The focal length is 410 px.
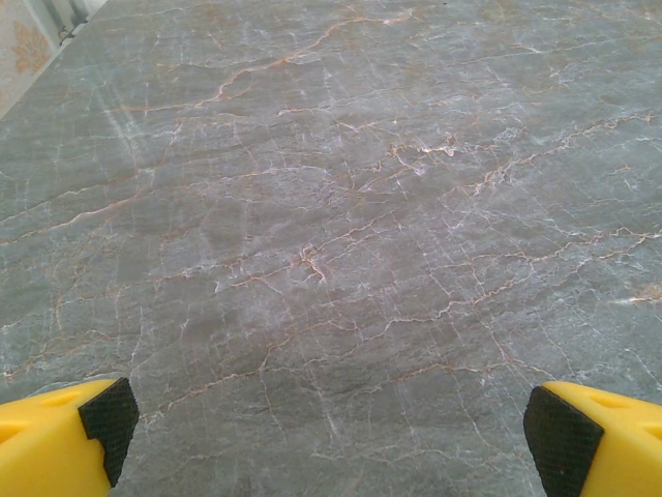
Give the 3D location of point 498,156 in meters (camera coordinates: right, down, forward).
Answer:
(0.099, -0.053, 0.232)

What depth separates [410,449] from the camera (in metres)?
0.144

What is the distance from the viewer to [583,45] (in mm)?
302

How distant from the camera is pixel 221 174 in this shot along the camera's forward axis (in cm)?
23.4

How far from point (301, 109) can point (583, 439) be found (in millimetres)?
240

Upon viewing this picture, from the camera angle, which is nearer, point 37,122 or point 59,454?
point 59,454

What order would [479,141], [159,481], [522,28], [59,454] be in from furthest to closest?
[522,28]
[479,141]
[159,481]
[59,454]

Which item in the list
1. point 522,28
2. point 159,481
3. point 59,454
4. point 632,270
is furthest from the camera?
point 522,28

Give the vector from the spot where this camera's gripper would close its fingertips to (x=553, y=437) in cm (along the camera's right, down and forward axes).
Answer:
(4.6, 0.4, -1.0)

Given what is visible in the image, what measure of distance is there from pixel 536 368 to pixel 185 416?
137 millimetres

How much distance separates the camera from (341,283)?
18.6 cm

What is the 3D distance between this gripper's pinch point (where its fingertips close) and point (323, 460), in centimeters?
6.3

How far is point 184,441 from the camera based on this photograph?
14.9 centimetres

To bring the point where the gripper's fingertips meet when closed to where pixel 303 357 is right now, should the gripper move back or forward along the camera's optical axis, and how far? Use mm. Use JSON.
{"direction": "forward", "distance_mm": 72}

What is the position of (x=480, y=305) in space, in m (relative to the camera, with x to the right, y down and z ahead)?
(0.067, 0.025, 0.176)

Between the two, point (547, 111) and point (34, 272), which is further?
point (547, 111)

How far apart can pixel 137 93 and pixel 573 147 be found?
0.289m

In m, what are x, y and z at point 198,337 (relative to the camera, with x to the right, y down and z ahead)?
(-0.055, 0.037, 0.173)

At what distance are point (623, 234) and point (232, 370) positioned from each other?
19.3 cm

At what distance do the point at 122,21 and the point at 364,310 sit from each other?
0.357 meters

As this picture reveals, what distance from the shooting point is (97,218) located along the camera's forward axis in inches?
8.56

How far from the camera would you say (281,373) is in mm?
162

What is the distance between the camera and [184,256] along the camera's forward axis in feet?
0.655

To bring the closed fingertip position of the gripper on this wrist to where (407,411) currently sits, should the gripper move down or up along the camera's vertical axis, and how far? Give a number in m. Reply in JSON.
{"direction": "down", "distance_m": 0.026}

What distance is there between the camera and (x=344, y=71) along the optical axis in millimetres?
294

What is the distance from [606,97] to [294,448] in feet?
0.926

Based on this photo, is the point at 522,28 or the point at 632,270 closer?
the point at 632,270
